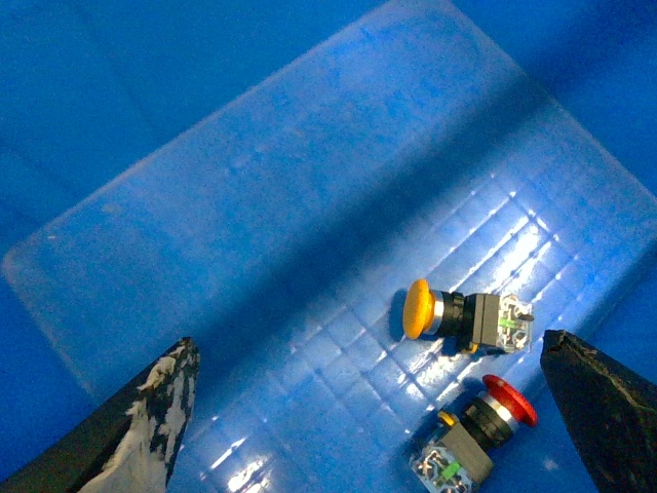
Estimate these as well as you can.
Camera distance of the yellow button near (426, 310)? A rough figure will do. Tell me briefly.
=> Maybe 25 cm.
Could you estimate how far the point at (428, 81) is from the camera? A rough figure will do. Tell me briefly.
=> It's about 33 cm away.
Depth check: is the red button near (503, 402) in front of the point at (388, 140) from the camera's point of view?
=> yes
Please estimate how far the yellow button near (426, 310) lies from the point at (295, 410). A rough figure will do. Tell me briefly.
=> Roughly 10 cm.
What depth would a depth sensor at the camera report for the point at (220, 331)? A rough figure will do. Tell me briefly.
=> Close to 26 cm.
